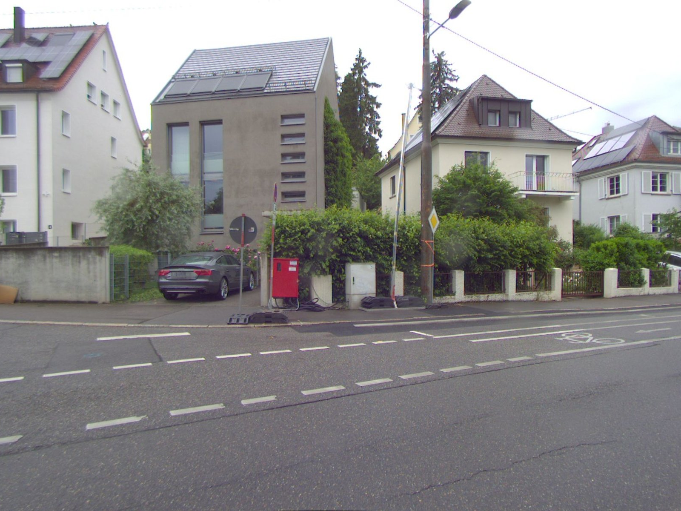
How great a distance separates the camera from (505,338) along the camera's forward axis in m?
7.73

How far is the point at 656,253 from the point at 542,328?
15.4 meters

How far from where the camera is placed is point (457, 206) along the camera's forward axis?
1876cm

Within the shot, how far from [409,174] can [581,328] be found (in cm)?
1997

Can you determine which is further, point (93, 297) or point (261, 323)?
point (93, 297)

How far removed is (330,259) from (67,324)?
6.36 m

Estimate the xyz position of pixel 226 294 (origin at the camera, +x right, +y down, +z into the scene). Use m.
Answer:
(-3.50, 1.16, 12.72)

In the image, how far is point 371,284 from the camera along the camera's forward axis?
11.7m

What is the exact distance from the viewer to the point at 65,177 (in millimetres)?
22778

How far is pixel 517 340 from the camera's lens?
7.57 m

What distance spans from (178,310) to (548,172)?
2240 centimetres

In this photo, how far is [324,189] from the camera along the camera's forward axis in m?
20.9

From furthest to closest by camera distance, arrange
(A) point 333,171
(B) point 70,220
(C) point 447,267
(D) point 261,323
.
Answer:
(B) point 70,220, (A) point 333,171, (C) point 447,267, (D) point 261,323

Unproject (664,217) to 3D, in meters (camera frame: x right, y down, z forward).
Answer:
(20.43, -2.27, 27.27)

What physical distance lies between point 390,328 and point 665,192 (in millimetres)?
34403

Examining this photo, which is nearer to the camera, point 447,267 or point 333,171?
point 447,267

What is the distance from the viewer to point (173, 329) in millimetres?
7781

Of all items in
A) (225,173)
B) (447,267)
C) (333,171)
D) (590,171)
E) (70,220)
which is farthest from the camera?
(590,171)

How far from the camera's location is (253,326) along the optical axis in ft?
27.8

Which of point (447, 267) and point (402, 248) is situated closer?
point (402, 248)

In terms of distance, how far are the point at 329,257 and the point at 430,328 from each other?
12.4 feet

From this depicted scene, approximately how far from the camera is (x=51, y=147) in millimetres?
21484

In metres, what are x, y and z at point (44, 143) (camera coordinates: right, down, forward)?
(-15.40, -5.57, 21.30)
